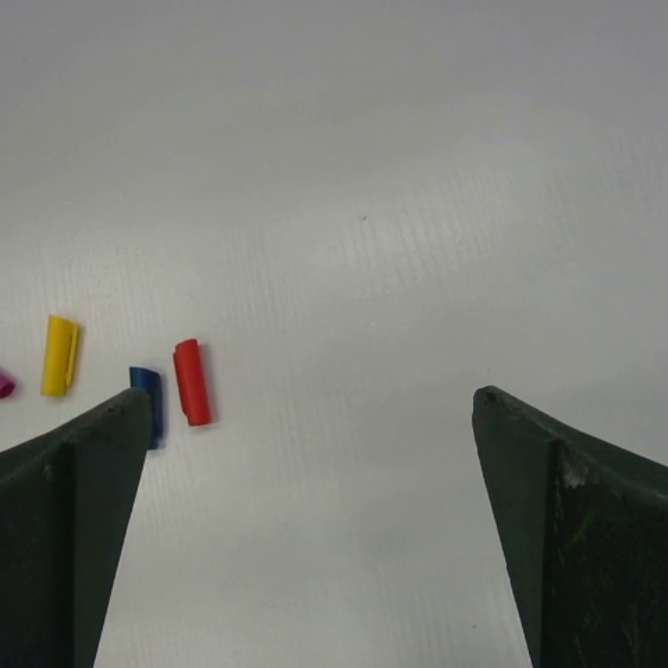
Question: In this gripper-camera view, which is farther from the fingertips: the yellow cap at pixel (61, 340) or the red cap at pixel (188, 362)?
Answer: the yellow cap

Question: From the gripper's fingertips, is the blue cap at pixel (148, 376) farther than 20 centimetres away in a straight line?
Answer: no

